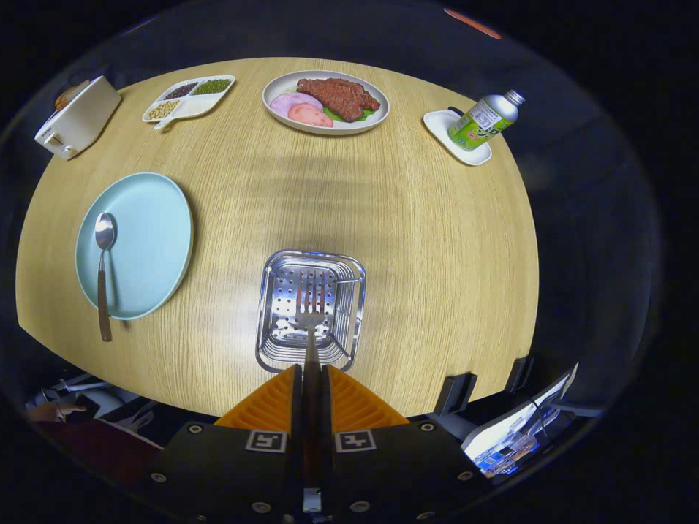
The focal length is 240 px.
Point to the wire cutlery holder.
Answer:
(351,271)

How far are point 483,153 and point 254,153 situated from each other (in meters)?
0.399

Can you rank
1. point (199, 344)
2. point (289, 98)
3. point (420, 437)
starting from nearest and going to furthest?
point (420, 437)
point (199, 344)
point (289, 98)

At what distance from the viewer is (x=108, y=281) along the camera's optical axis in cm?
19.0

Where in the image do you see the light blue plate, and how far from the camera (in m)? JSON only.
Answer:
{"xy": [150, 241], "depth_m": 0.216}

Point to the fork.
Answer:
(311, 309)

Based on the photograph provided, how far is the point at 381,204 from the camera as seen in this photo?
11.80 inches

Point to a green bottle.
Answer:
(485, 120)

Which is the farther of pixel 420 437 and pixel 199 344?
pixel 199 344

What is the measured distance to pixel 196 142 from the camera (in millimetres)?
252

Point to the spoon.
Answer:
(102, 270)

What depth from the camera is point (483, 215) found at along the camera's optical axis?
0.345 metres

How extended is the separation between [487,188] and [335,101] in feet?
0.985

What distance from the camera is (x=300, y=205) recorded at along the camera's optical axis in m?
0.274

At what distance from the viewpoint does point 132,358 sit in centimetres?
18.9

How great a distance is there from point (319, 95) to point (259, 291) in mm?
342

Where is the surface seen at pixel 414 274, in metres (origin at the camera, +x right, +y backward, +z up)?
(0.083, -0.296, -0.017)

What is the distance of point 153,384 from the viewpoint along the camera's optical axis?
0.629ft

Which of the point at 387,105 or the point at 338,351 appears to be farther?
the point at 387,105

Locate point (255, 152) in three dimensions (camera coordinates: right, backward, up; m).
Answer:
(-0.118, -0.271, 0.171)

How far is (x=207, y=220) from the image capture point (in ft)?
0.801

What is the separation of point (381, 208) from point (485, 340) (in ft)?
0.914

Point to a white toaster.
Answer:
[76, 120]
